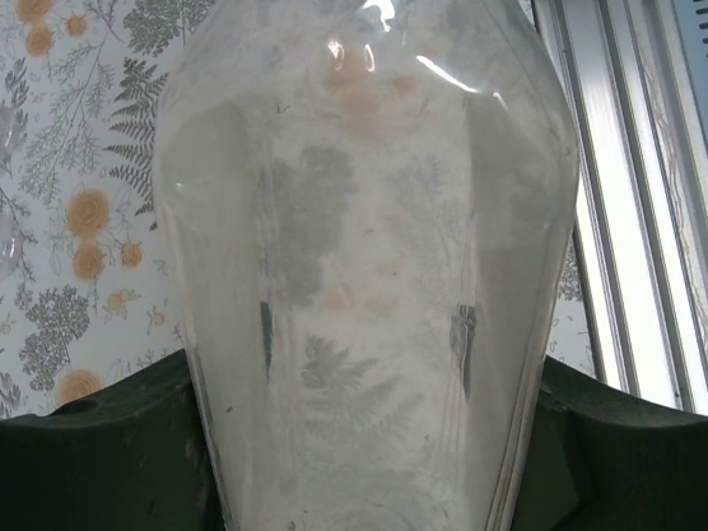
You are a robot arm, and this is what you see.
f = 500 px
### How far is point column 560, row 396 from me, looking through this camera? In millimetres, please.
80

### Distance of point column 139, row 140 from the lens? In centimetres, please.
41.1

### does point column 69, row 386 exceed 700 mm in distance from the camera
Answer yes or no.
No.

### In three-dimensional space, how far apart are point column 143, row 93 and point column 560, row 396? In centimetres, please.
43.0

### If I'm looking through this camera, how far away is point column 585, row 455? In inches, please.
2.3

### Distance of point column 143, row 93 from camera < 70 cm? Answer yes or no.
Yes.

